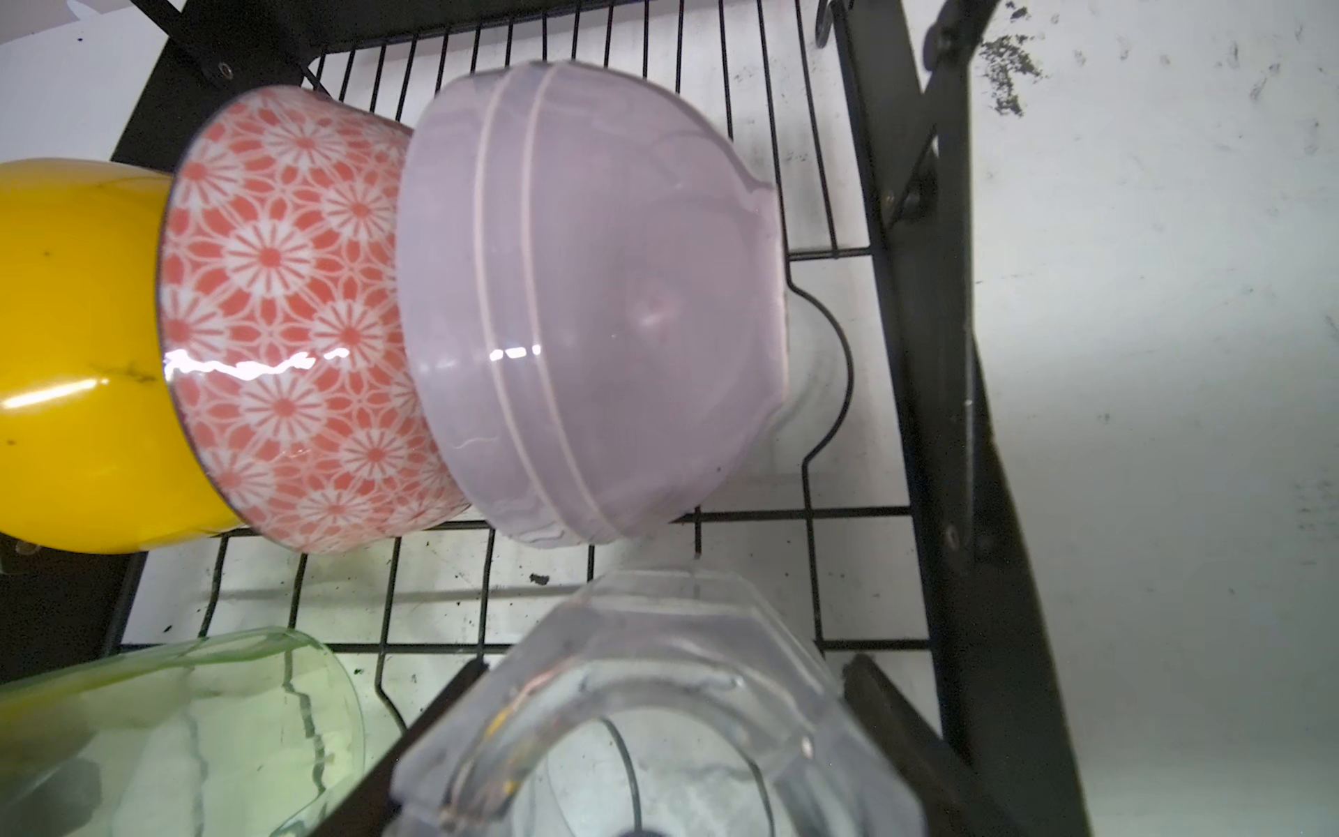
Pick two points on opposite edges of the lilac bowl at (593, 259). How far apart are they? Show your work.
Actual size ≈ 7.1 cm
Edge pixels: (401, 311), (783, 293)
Size in the image = √((783 - 401)² + (311 - 293)²) = 382 px
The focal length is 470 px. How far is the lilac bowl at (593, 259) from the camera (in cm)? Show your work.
Depth = focal length × actual size / size in the image = 470 × 7.1 / 382 = 8.7 cm
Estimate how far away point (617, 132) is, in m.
0.086
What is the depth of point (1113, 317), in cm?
17.8
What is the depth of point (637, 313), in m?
0.083
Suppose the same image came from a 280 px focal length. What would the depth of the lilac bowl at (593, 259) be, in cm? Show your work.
Depth = focal length × actual size / size in the image = 280 × 7.1 / 382 = 5.2 cm
